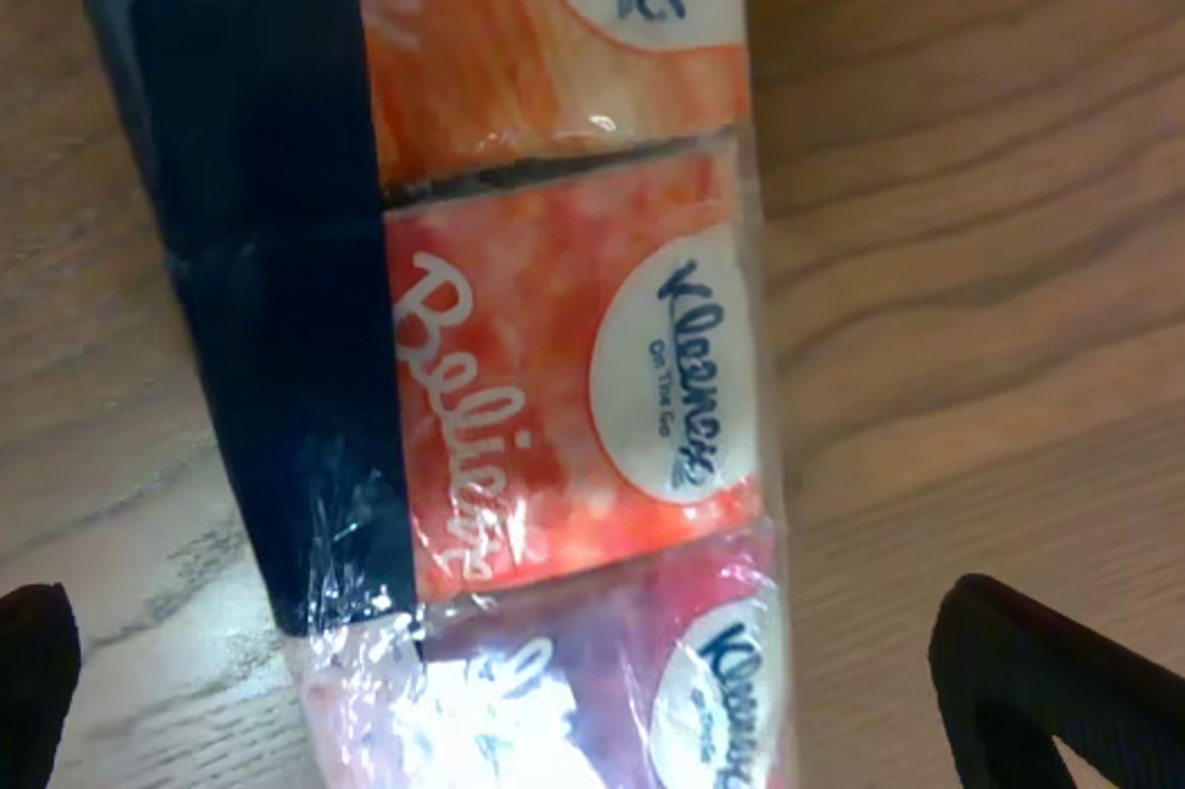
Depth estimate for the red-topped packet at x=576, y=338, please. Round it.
Somewhere near 3 in.
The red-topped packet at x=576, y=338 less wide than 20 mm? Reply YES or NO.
NO
